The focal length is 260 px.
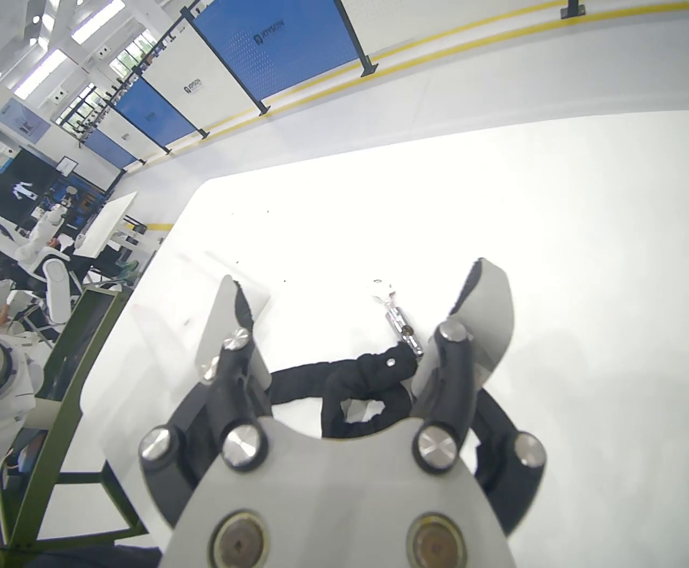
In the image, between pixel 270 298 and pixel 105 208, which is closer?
pixel 270 298

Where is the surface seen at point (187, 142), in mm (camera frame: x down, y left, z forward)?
(-2044, 2424, 3908)

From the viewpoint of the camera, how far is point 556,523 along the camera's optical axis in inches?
5.59

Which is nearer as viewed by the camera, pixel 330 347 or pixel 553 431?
pixel 553 431

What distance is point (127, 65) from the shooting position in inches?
162.74

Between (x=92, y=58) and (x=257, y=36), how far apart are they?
4218 millimetres

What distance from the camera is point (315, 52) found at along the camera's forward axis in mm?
2287

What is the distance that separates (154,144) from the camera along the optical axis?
3978 millimetres

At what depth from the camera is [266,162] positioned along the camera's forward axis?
2349 millimetres

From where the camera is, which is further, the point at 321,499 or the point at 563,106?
the point at 563,106

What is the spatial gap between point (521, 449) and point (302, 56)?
3.127 meters

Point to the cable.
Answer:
[361, 377]

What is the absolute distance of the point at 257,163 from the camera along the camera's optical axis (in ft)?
7.964

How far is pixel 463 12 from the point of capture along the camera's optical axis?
165.5cm

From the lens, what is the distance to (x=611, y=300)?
0.588ft

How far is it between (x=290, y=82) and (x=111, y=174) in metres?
3.580

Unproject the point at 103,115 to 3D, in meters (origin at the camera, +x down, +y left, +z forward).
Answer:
(-2.396, 3.637, 3.621)

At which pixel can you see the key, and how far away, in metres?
[398,318], 0.245 metres

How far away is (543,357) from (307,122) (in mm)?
2621
